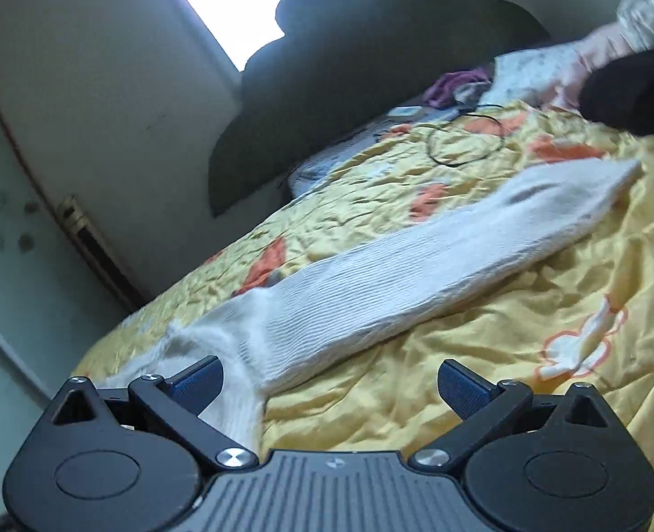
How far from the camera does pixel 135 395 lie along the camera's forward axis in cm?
7.5

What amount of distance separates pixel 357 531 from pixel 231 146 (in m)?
1.555

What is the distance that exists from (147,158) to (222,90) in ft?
1.537

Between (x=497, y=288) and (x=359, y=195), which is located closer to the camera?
(x=497, y=288)

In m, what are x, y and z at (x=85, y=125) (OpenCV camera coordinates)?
(-1.177, -0.699, 1.223)

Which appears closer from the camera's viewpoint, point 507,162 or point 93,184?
point 507,162

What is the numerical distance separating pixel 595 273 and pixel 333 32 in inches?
60.62

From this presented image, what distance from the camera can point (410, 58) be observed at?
1356 millimetres

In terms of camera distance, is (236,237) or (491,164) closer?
(491,164)

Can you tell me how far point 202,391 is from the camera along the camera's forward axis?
0.108 meters

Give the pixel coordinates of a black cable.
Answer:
[464,141]

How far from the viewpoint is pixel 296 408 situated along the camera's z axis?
18.9 cm

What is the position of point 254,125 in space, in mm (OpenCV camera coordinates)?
(-323, -630, 1392)

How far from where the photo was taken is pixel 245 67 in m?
1.273

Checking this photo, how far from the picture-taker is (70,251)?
1.401 meters

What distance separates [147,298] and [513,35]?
2.414 meters

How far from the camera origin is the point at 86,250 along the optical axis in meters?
1.264

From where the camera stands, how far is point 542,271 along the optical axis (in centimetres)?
17.2
